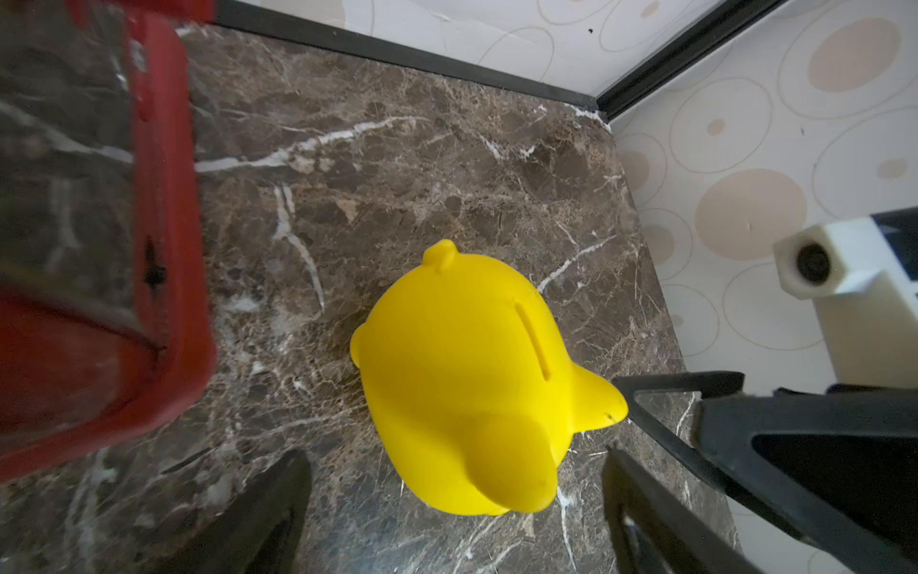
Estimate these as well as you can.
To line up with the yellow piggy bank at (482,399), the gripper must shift right.
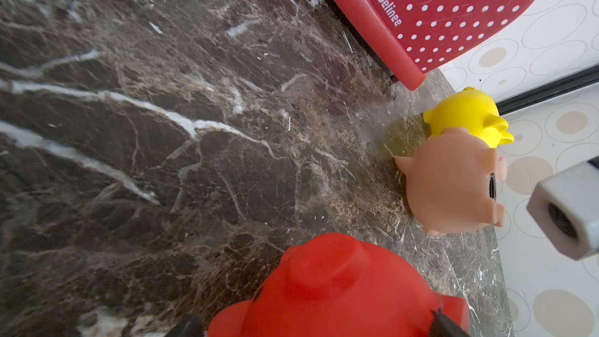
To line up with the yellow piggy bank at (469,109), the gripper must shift right.
